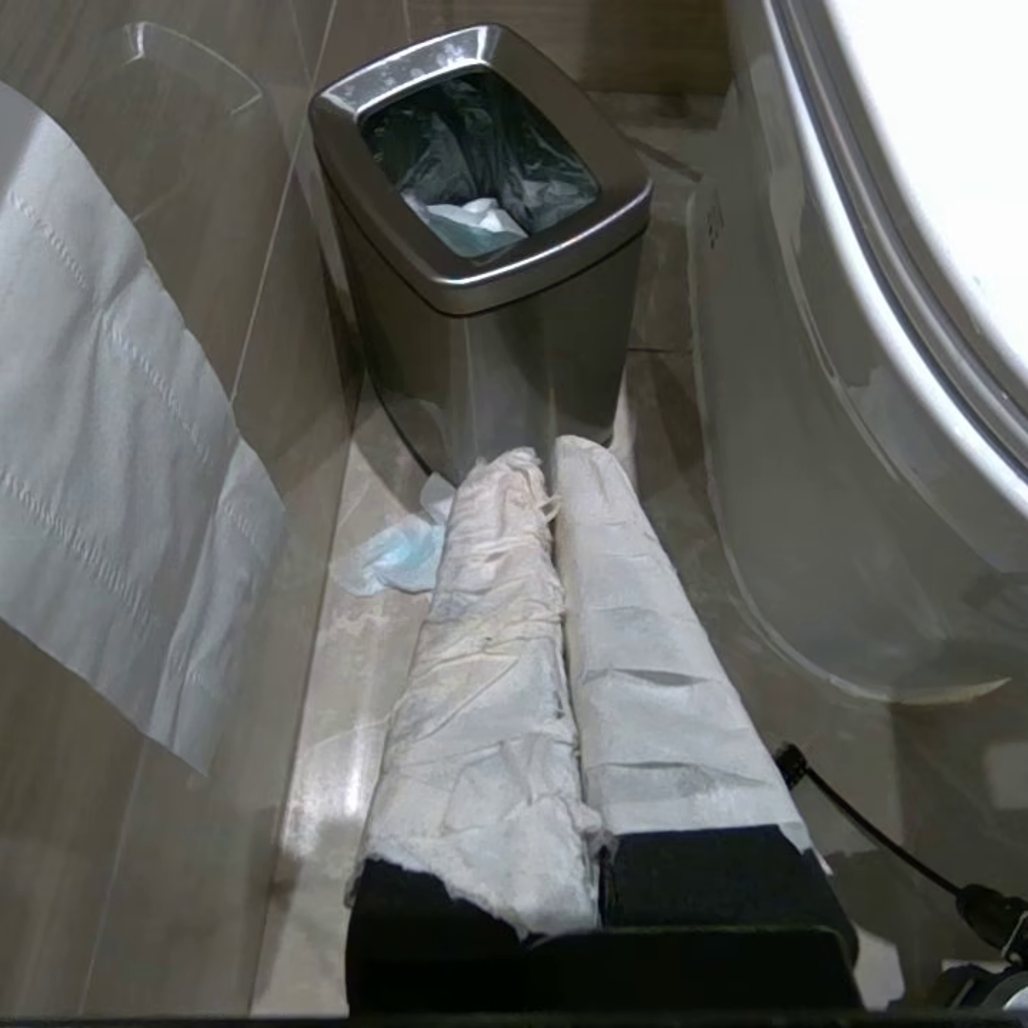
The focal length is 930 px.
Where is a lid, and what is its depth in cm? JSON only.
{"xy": [461, 283], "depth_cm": 57.8}
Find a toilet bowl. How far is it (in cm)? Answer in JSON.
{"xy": [1027, 216], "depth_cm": 35.4}
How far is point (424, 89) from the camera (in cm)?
69.8
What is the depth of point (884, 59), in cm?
38.8
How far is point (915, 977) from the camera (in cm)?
60.7
